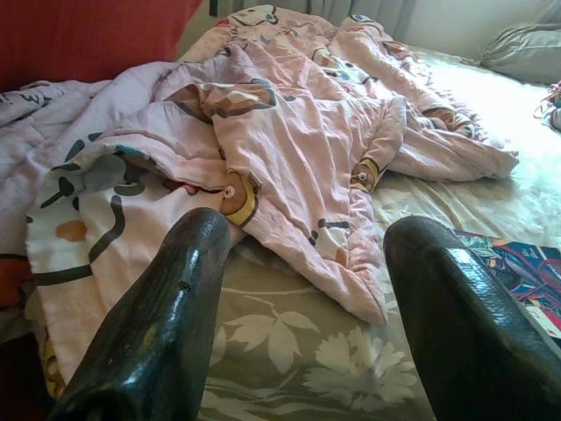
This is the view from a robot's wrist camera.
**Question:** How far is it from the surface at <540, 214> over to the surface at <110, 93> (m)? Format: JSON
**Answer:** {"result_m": 0.684}

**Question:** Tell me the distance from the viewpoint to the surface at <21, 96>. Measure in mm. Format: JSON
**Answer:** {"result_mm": 377}

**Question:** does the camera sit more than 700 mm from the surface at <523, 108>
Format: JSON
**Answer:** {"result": true}

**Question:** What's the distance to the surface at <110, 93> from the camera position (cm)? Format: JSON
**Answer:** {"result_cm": 44.3}

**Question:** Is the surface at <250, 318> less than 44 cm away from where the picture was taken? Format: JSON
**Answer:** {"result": true}

